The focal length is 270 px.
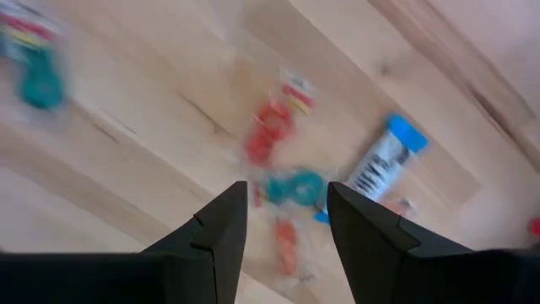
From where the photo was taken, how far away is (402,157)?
7.41 inches

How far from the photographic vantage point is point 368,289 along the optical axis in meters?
0.076

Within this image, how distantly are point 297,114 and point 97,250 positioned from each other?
0.192 metres

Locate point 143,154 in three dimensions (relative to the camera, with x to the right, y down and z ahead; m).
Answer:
(-0.088, 0.002, 0.194)

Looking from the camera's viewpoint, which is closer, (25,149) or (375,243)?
(375,243)

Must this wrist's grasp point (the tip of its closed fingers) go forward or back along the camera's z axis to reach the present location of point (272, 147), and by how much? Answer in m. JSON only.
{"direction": "forward", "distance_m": 0.086}

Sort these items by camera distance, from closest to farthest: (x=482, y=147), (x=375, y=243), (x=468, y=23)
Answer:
(x=375, y=243)
(x=468, y=23)
(x=482, y=147)

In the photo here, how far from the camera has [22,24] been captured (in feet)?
0.539

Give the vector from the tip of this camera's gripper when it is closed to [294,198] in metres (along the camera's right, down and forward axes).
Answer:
(0.008, 0.016, 0.092)

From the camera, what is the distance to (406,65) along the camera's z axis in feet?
0.589

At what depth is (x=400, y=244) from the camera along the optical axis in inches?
2.46

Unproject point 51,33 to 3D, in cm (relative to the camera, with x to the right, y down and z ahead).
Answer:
(-13.4, -7.3, 16.8)

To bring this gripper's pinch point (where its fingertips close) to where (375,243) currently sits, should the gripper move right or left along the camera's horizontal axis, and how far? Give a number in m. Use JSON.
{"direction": "right", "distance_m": 0.018}

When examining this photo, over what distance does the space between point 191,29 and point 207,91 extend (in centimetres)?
3.8

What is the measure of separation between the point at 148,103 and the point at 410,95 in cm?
17.7

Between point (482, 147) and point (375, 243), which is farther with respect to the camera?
point (482, 147)

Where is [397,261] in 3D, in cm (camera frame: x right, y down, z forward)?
(3.0, 2.5, 6.3)

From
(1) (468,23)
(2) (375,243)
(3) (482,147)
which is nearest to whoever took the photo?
(2) (375,243)

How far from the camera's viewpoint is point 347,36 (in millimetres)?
173

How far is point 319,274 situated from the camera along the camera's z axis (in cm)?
23.2

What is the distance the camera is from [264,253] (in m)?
0.224

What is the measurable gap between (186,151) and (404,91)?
0.156 metres

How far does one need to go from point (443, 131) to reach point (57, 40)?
0.864 feet

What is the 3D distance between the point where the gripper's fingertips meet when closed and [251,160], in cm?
9.2

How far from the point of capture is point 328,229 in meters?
0.217

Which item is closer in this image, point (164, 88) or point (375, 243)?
point (375, 243)

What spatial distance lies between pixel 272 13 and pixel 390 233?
148 mm
